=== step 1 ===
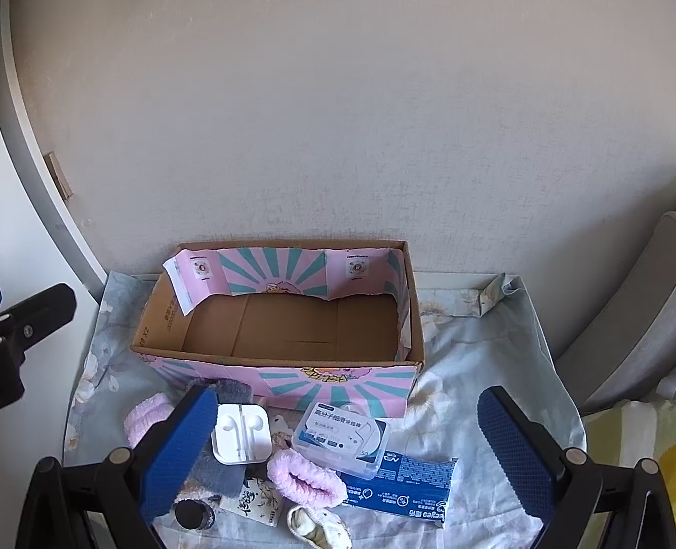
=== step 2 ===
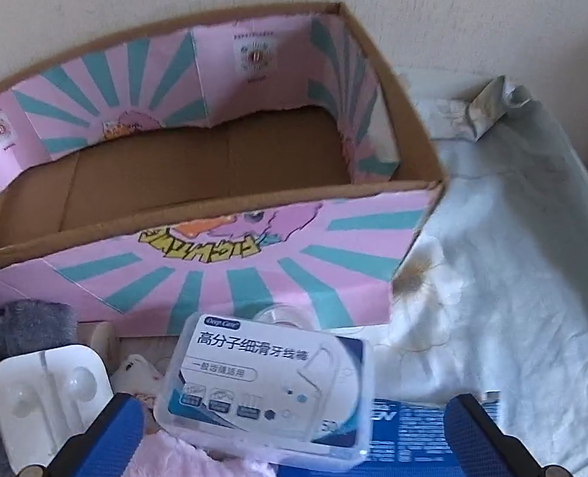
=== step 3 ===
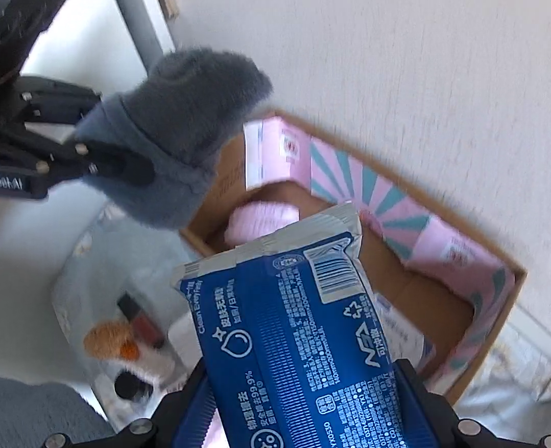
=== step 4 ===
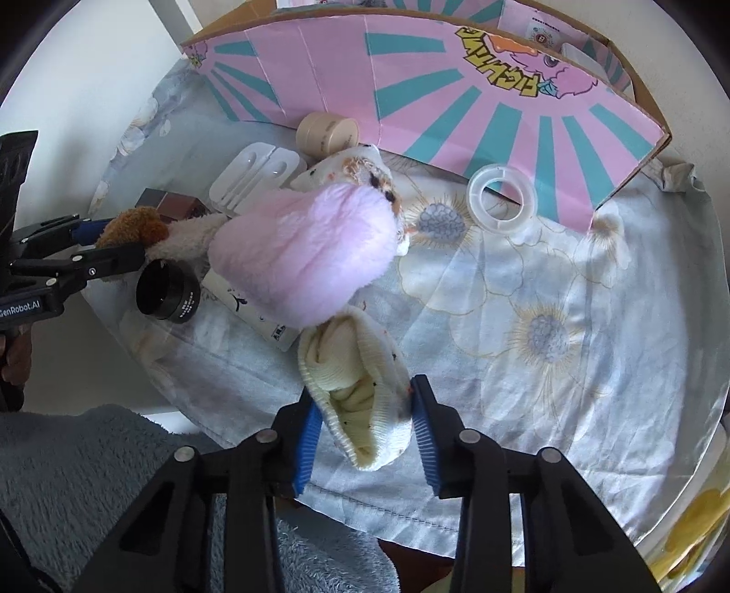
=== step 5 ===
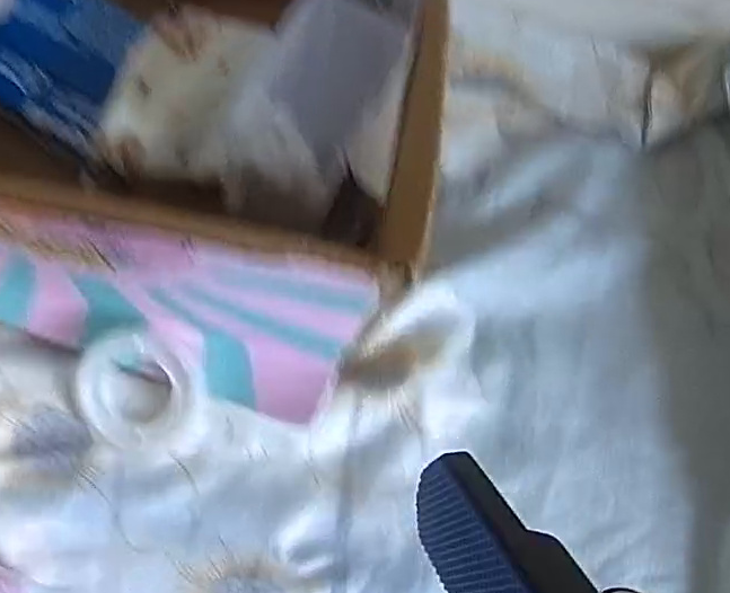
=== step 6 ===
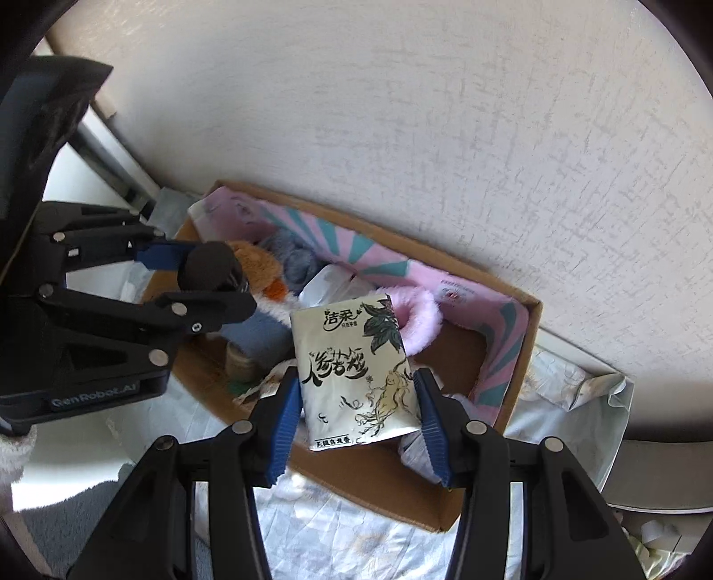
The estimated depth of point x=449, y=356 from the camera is 24 centimeters.
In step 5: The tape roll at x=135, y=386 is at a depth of 23 centimeters.
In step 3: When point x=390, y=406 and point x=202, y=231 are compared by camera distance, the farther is point x=202, y=231.
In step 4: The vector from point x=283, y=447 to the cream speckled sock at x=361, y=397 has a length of 4 centimeters.
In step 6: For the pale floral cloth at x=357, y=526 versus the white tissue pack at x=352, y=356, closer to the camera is the white tissue pack.
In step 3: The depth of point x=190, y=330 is 31 centimeters.
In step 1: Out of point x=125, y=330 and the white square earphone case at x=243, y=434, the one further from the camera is point x=125, y=330.
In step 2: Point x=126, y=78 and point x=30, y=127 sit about 10 centimeters from each other.
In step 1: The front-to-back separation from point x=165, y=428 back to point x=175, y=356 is 20 centimeters.
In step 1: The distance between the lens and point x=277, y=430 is 29 centimeters.
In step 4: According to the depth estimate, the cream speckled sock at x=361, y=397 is 11 centimeters from the camera.
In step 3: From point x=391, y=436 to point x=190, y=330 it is 27 centimeters.
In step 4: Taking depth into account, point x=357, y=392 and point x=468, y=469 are 5 centimeters apart.
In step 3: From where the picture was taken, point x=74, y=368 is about 33 centimeters away.
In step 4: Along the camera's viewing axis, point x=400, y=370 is 11 centimeters out.
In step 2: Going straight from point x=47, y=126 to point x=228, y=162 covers 16 centimeters.
